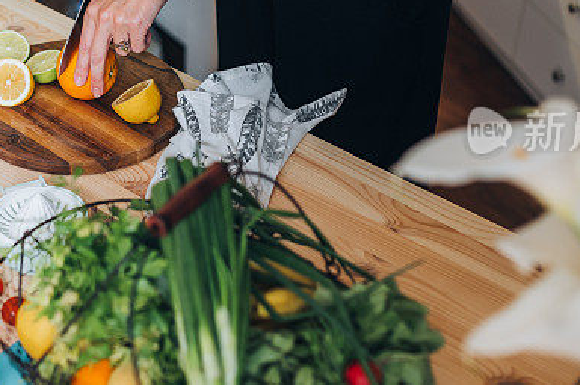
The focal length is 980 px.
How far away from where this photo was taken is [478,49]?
324 centimetres

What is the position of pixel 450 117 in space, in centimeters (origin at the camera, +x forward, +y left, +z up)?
(293, -47, 22)

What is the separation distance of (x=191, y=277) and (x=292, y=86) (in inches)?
35.7

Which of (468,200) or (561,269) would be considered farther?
(468,200)

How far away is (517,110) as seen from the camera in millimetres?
838

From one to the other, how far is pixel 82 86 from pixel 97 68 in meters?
0.05

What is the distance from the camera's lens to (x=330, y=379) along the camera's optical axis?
0.87m

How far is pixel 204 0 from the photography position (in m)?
2.78

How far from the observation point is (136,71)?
58.4 inches

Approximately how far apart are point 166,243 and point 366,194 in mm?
493

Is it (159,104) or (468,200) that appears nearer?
(159,104)

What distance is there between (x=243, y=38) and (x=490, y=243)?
2.48ft

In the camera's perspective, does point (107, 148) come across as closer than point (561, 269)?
No

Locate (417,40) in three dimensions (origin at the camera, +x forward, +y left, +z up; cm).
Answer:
(169, -22, 26)

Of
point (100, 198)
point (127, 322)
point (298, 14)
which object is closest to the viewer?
point (127, 322)

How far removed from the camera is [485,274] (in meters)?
1.22

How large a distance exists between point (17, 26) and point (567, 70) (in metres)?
1.79

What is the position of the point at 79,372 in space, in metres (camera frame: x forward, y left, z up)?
(0.93, 0.20, -0.17)

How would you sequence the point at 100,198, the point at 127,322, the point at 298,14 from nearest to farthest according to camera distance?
the point at 127,322 → the point at 100,198 → the point at 298,14

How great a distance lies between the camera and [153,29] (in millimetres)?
3038

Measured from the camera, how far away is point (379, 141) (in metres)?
1.77

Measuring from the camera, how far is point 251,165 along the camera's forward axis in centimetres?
131

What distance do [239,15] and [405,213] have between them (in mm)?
677
